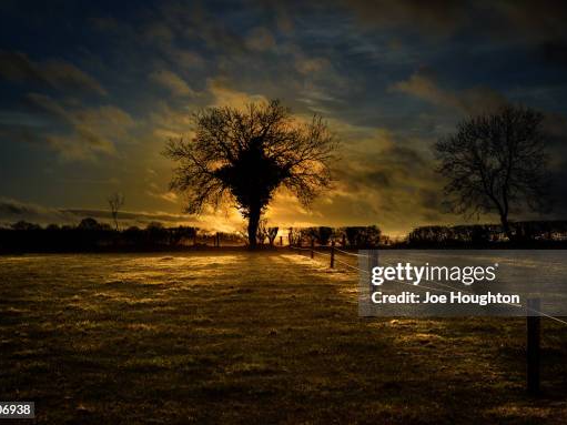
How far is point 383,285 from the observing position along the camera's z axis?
20.5m

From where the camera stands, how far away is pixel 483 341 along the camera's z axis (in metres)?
11.4

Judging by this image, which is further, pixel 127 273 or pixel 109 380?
pixel 127 273

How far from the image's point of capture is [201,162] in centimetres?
5092

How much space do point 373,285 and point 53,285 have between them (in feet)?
39.3

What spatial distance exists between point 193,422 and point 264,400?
117 centimetres

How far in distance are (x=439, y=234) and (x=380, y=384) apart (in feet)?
151

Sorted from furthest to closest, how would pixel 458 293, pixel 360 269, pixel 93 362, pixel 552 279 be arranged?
pixel 360 269, pixel 552 279, pixel 458 293, pixel 93 362

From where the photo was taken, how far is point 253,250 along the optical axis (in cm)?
5049

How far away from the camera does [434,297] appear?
58.9ft

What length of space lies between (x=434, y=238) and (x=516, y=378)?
147ft

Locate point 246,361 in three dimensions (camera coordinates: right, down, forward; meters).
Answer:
(-0.65, 2.63, 9.79)

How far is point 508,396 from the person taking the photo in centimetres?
801

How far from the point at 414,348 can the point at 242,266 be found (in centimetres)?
2010

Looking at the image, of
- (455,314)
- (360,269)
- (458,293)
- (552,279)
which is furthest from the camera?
(360,269)

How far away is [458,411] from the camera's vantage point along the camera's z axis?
7.38m

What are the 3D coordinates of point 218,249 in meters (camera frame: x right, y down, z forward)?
(-6.09, 3.41, 51.67)

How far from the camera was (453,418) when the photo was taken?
711 cm

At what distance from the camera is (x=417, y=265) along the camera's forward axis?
93.3 feet

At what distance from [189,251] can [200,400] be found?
42.3 metres

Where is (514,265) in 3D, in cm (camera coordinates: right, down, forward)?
(1256, 290, 2979)

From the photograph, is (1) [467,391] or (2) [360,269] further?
(2) [360,269]
